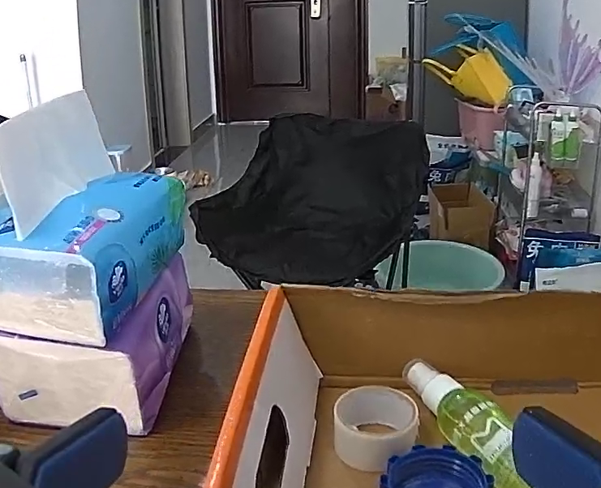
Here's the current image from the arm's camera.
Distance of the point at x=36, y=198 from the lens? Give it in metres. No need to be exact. 0.31m
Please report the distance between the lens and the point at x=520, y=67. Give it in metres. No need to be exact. 2.07m
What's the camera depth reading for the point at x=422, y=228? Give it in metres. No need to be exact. 2.42m
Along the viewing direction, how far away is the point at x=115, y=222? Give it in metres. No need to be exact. 0.32m
